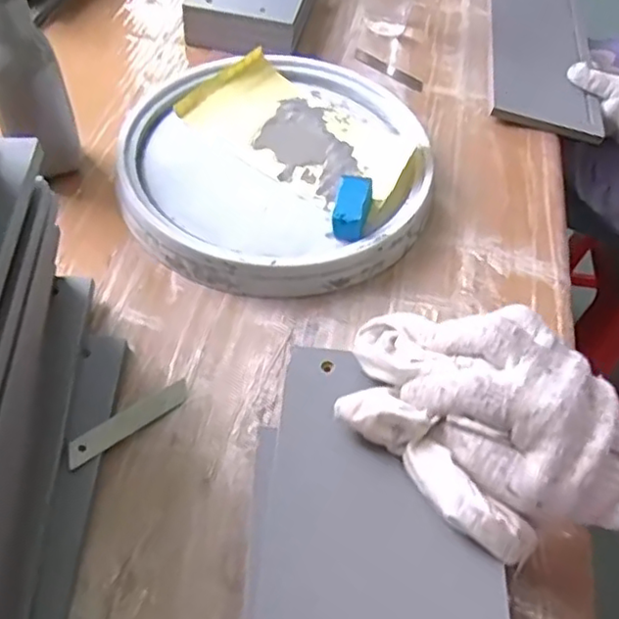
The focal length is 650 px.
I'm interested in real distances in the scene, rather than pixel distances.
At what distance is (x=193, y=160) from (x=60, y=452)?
0.309 meters

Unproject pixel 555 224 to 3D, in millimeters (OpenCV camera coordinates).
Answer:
(241, -83, 634)

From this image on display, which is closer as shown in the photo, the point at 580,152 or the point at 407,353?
the point at 407,353

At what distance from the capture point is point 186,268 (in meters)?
0.553

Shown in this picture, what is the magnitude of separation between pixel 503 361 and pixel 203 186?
0.351 metres

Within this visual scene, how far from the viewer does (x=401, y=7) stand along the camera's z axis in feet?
2.794

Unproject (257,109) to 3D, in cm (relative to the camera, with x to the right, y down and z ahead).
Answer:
(-5.4, -20.7, 67.1)

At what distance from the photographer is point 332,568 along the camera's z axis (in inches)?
14.60

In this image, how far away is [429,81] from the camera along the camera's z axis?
30.38 inches

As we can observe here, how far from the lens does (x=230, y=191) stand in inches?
23.96

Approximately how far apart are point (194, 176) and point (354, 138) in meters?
0.169

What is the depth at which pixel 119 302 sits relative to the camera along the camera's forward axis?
1.785 ft

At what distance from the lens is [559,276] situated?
59.2 centimetres

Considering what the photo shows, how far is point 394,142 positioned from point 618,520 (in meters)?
0.420

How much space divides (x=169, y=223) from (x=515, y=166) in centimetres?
37.0

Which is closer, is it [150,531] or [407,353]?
[407,353]

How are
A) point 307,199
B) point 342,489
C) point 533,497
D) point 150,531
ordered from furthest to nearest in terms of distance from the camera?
point 307,199
point 150,531
point 342,489
point 533,497

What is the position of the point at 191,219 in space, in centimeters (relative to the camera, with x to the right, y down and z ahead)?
(-10.4, -7.9, 57.3)

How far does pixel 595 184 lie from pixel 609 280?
326mm

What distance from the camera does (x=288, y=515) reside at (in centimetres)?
38.3

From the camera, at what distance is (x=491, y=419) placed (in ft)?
1.145

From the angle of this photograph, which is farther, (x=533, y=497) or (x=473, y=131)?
(x=473, y=131)

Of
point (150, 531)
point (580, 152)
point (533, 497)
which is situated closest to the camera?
point (533, 497)
